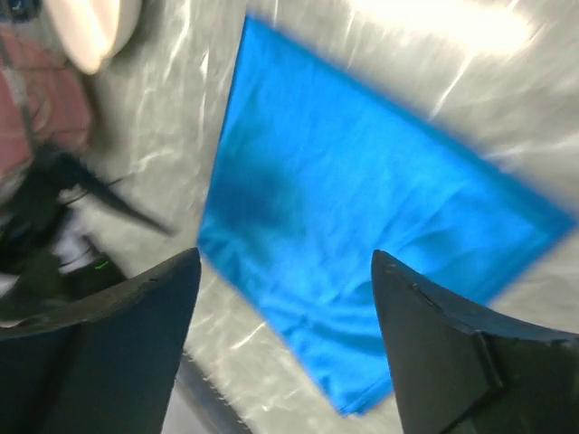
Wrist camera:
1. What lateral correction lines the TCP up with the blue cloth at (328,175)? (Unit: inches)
1.1in to the right.
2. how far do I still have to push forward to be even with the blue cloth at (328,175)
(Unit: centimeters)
About 10.8cm.
